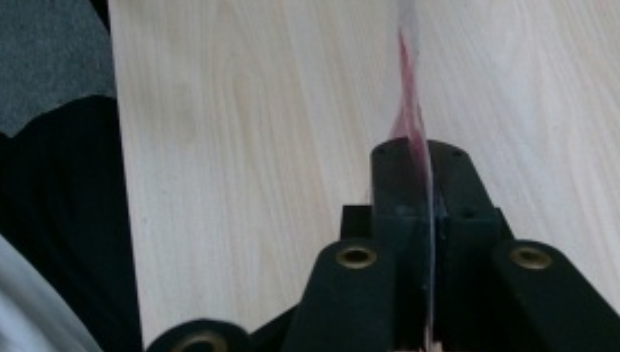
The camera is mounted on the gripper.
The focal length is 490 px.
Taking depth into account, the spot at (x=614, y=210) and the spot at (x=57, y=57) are 102.0 centimetres apart.
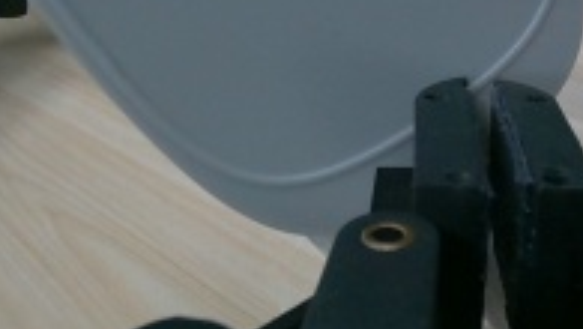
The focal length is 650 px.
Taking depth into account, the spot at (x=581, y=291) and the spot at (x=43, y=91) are 38.0 centimetres apart.
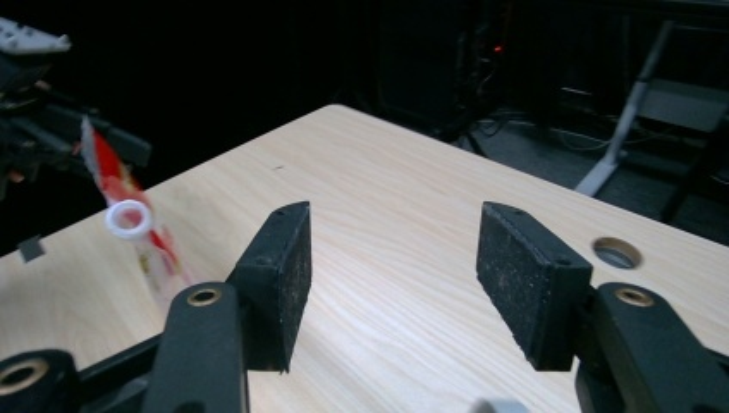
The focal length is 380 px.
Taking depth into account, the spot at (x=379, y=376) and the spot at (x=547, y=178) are 145.1 centimetres apart.
